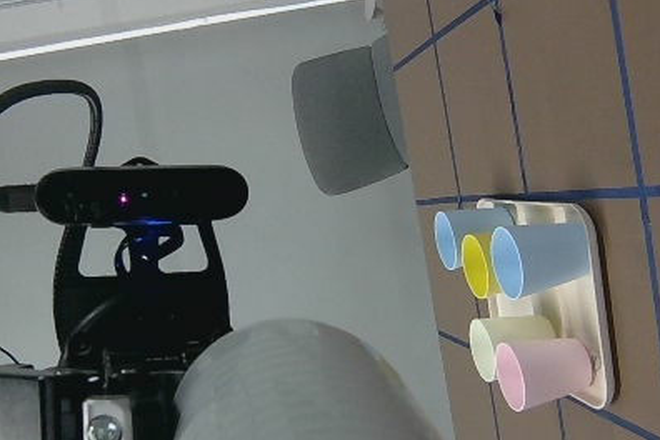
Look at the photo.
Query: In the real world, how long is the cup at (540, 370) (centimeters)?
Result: 10.0 centimeters.
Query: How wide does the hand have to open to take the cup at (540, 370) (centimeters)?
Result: 6.5 centimeters.
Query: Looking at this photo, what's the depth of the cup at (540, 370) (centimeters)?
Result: 81.5 centimeters.
